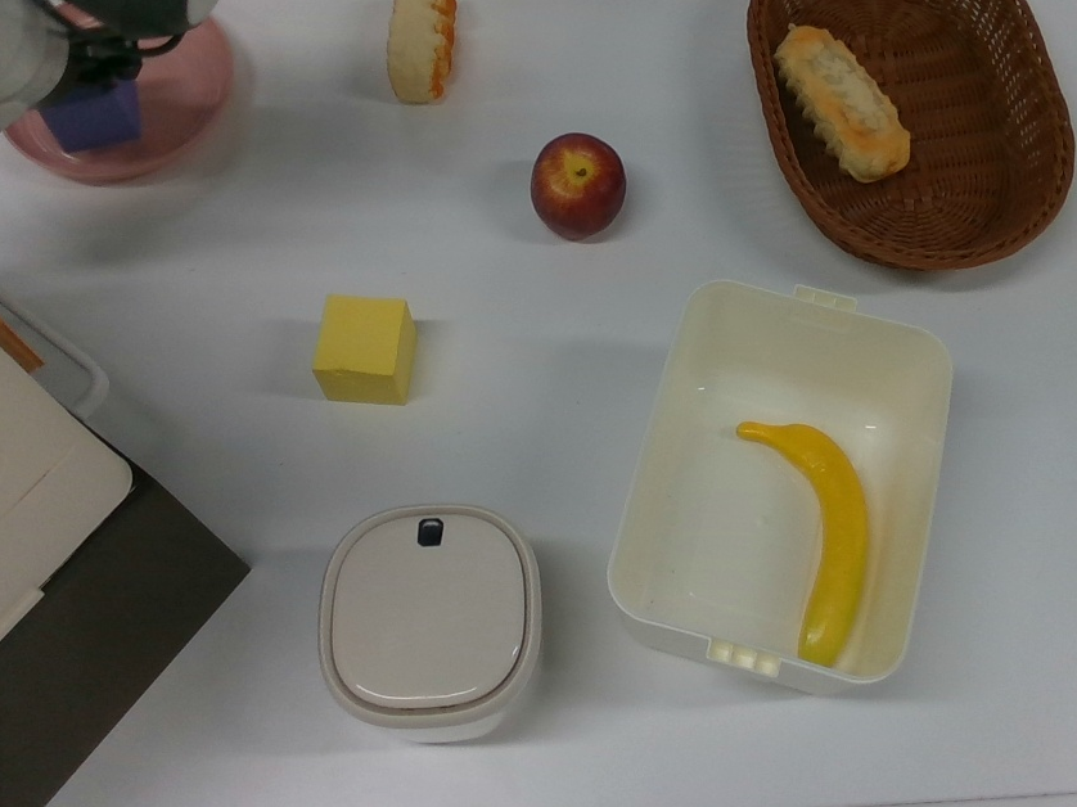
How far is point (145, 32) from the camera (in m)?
0.652
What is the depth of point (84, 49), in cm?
79.6
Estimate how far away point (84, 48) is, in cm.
79.7
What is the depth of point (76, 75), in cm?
78.4
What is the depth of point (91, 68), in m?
0.816
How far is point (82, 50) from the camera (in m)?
0.796
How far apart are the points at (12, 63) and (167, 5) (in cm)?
10.4
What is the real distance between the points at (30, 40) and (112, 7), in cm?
8.2
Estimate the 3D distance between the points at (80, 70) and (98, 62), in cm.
3.0
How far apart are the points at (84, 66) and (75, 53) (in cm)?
1.8
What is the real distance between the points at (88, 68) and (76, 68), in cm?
3.2
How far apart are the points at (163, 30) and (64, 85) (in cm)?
16.2
